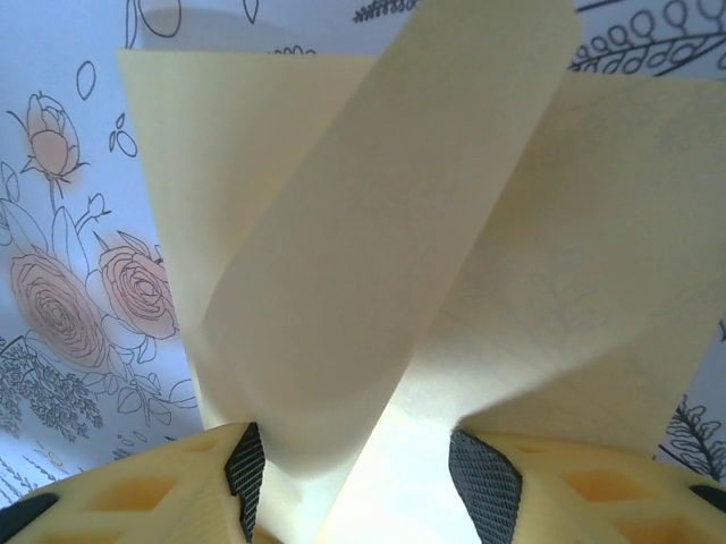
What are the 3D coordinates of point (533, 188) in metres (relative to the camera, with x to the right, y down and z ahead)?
(0.024, -0.012, 0.063)

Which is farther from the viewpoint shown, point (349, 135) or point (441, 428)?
point (441, 428)

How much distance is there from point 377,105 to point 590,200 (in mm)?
33

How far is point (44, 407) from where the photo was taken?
6.45 inches

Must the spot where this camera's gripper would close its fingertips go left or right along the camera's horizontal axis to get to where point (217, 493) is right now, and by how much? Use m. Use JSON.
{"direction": "left", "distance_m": 0.024}

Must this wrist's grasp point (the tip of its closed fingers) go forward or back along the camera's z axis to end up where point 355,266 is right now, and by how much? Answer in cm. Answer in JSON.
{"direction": "back", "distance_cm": 1.9}

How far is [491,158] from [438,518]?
0.083m

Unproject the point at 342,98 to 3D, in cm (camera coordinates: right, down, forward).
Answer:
(-0.4, -2.6, 6.7)

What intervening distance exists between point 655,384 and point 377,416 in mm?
51

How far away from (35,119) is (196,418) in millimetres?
84

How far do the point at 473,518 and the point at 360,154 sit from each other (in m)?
0.075

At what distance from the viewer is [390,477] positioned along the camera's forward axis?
0.102 metres

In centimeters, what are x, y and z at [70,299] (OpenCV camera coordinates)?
(-8.4, 0.8, 12.4)

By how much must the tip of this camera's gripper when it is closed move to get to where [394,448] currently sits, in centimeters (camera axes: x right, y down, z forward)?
(0.5, 0.3, 0.4)

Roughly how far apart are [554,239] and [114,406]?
0.464 ft

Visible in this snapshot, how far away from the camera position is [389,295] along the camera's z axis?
0.076 metres

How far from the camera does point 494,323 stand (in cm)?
7.5

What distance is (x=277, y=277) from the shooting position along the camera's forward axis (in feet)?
0.264

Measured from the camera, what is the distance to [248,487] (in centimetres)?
8.4

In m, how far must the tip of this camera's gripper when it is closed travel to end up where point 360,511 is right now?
0.032

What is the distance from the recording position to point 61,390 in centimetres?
15.2

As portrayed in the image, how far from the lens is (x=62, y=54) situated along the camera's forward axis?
0.285ft

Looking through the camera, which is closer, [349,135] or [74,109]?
[349,135]

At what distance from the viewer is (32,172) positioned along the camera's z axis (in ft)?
0.350
